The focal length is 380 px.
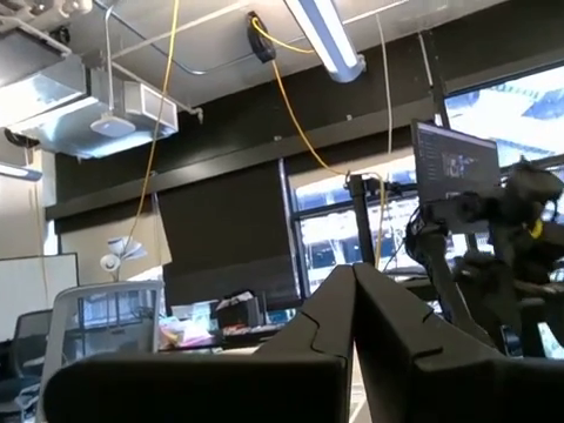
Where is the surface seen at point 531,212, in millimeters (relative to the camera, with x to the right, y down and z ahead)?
(328, 1, 474)

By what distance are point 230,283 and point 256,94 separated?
1.953 meters

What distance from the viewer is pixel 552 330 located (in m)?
0.450

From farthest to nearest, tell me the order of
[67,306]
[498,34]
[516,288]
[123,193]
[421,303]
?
[123,193] > [498,34] > [67,306] > [516,288] > [421,303]

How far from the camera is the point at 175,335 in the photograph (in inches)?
102.21

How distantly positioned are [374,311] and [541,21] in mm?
4005

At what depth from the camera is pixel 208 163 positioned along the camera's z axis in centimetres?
409.8

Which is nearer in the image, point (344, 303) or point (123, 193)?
point (344, 303)

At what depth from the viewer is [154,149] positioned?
14.408ft

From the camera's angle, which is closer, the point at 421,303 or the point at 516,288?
the point at 421,303

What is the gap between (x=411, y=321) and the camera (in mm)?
66

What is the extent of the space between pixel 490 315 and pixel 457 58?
11.245ft

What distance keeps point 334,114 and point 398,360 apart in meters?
3.734

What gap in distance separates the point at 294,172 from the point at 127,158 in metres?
2.033

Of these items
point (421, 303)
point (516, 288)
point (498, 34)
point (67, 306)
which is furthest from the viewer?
point (498, 34)

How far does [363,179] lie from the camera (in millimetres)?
1366

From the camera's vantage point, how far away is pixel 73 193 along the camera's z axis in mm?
4758

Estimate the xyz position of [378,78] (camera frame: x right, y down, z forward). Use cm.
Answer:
(90.7, -124.2, 349.2)

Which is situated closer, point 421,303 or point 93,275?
point 421,303

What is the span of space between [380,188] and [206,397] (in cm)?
140.9

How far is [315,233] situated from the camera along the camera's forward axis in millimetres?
3677

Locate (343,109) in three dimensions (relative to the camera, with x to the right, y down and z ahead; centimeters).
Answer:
(59.3, -96.9, 360.5)

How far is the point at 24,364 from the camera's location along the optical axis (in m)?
3.692
